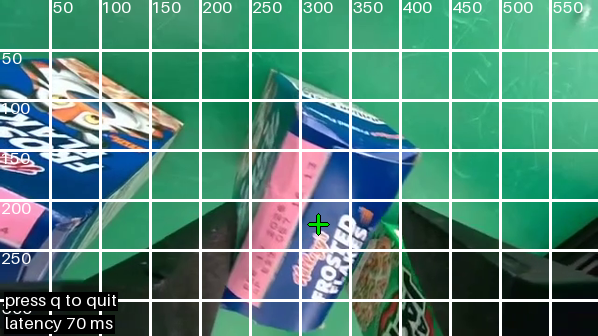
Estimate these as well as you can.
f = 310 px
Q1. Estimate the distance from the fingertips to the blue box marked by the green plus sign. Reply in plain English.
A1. The Euclidean distance from the gripper fingertips to the blue box marked by the green plus sign is 22 mm.

